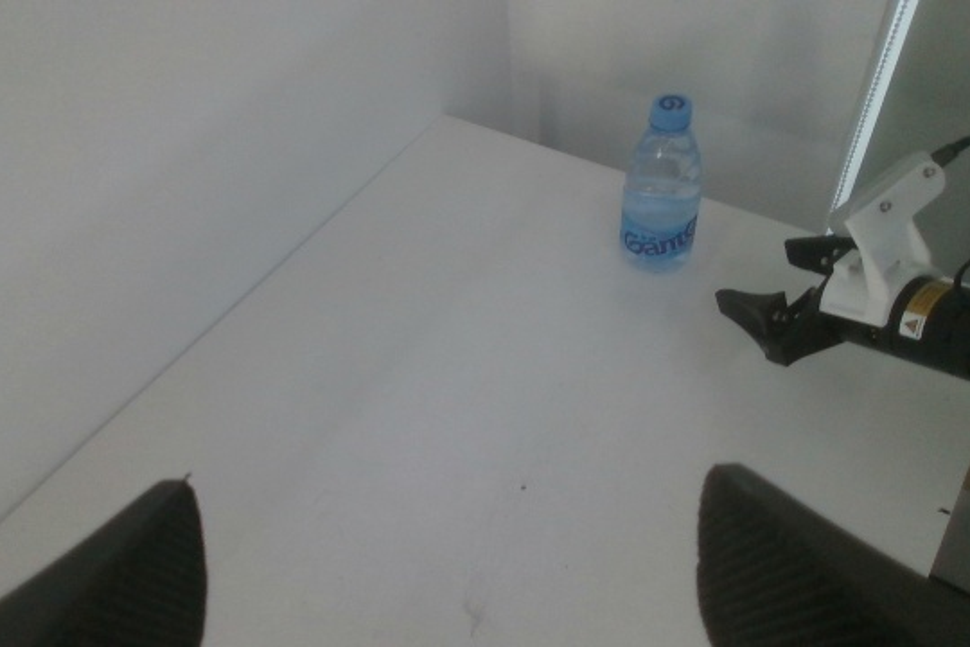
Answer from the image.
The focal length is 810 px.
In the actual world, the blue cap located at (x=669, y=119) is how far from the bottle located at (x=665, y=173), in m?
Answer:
Just about 0.045 m.
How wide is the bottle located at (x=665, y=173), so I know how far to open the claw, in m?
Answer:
Best guess: 0.063 m.
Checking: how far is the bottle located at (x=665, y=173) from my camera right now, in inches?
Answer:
It's 25.4 in away.
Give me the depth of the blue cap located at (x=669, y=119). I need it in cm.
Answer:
The camera is 61.7 cm from the blue cap located at (x=669, y=119).
